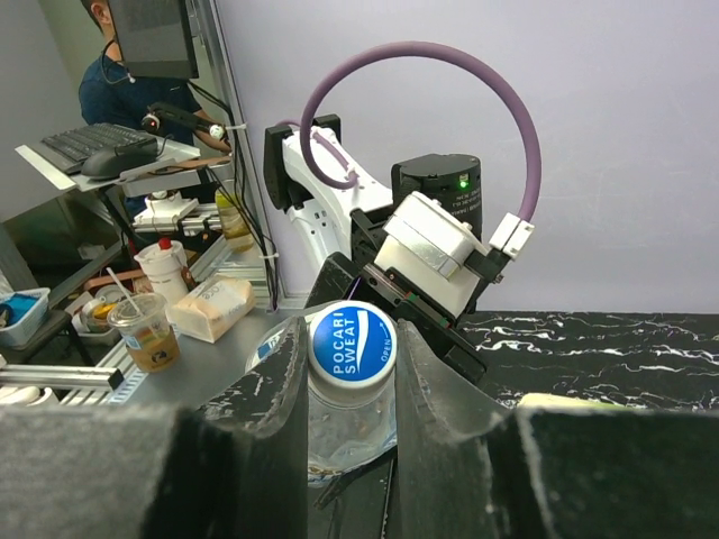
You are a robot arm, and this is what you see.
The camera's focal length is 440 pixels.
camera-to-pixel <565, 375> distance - 27.3 inches.
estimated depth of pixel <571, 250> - 32.0 inches.
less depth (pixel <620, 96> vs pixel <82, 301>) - Pixel <620, 96>.
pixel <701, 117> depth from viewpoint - 26.3 inches.
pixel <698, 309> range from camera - 31.9 inches.
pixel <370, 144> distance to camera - 31.0 inches.
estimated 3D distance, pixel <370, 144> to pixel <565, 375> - 20.0 inches.
